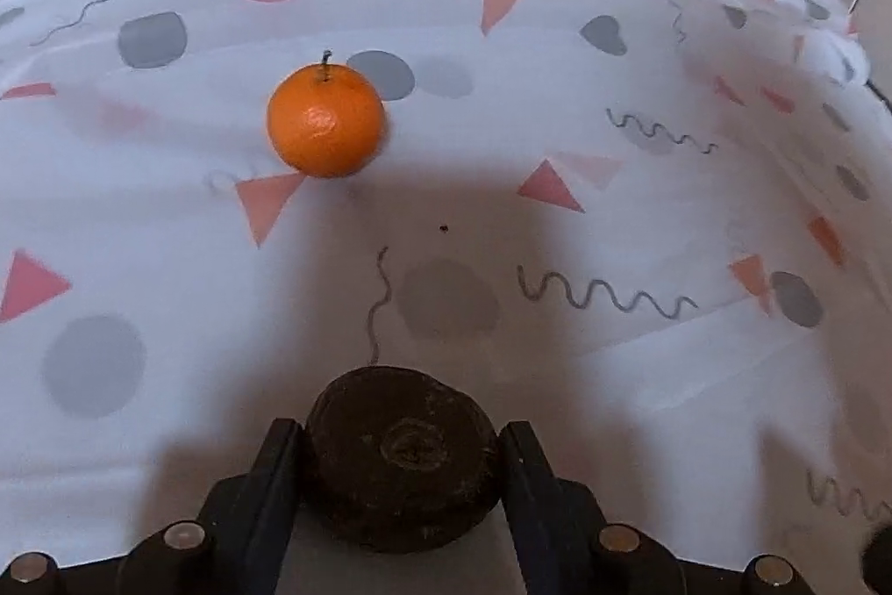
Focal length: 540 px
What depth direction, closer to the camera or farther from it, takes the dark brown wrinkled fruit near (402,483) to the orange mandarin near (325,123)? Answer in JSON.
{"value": "farther"}

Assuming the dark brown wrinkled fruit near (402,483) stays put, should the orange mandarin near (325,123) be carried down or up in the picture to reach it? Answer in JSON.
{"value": "down"}

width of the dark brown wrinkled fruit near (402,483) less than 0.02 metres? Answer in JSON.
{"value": false}

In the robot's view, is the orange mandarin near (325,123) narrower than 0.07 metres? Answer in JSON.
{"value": true}

